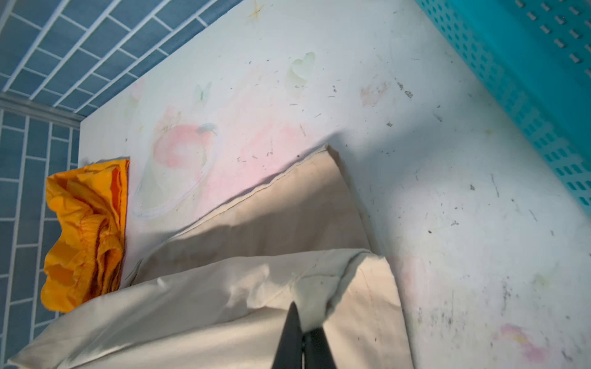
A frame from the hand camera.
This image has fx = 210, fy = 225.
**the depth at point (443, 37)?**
Estimated at 19.7 centimetres.

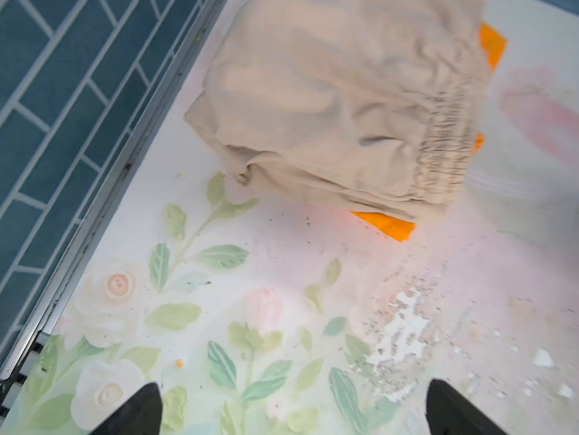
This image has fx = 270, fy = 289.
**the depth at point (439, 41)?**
Estimated at 27.8 centimetres.

